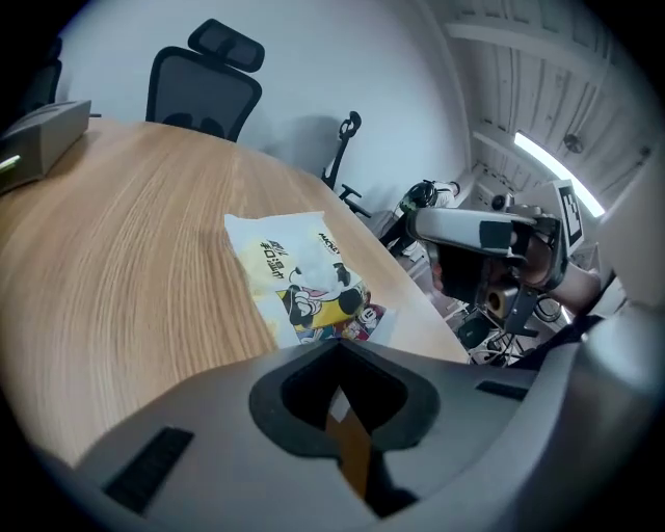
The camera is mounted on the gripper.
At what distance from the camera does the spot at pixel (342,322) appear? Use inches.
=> 4.6 inches.
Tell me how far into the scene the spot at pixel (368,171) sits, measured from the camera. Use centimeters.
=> 166.1 centimeters.
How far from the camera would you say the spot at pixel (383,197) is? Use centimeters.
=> 213.2 centimeters.
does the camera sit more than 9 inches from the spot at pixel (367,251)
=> Yep.
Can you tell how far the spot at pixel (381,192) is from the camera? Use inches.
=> 79.9 inches.
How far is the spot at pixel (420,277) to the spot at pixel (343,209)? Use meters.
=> 2.887 meters.
